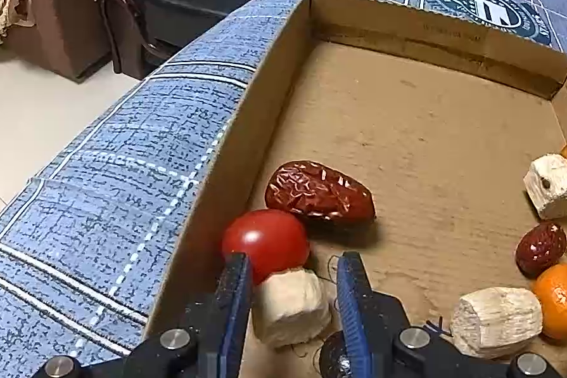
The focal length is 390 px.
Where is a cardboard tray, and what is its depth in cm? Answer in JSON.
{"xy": [424, 116], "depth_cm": 22.1}
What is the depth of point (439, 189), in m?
0.184
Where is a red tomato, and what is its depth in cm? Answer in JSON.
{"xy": [266, 243], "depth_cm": 13.1}
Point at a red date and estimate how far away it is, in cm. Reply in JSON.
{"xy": [320, 192], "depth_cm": 15.1}
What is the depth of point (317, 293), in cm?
12.4
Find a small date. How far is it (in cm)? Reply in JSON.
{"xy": [541, 249], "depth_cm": 14.6}
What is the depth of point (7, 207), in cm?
16.1
